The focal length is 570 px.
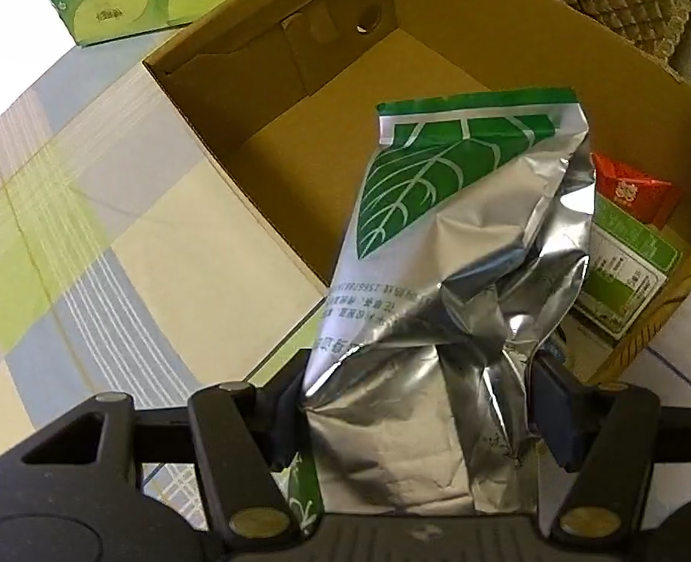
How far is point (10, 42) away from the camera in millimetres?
687

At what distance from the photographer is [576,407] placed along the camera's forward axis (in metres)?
0.103

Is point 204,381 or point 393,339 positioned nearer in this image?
point 393,339

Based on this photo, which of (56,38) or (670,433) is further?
(56,38)

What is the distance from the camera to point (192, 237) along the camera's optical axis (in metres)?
0.434

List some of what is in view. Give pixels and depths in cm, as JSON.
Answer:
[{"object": "cardboard box", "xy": [257, 164], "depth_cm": 44.8}, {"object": "foil pouch", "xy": [461, 271], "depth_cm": 12.9}]

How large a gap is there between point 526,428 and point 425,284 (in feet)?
0.136

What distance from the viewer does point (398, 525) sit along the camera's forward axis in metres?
0.064

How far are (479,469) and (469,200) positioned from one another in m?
0.065

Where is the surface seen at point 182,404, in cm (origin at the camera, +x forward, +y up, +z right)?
(38.4, -8.8, -11.6)

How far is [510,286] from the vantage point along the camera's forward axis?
13.4cm

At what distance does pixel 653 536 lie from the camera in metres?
0.054

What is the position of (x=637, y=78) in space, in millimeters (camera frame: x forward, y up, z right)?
(284, 117, 168)

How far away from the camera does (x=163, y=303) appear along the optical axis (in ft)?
1.371

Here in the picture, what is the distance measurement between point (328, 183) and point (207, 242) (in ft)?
0.341

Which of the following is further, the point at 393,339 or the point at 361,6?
the point at 361,6

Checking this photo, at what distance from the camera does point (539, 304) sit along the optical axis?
13.3 centimetres

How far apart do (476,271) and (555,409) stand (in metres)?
0.037
